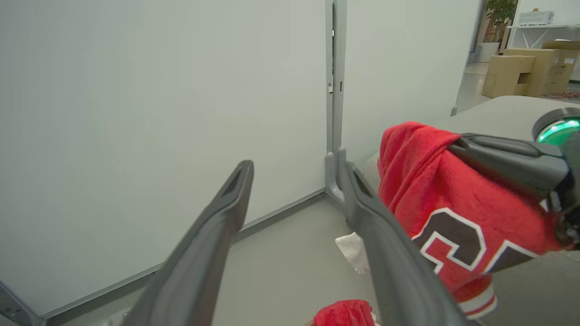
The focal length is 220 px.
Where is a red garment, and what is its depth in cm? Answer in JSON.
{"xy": [474, 225], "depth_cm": 13.7}
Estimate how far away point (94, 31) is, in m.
0.401
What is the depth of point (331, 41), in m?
0.708
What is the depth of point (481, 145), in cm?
15.0
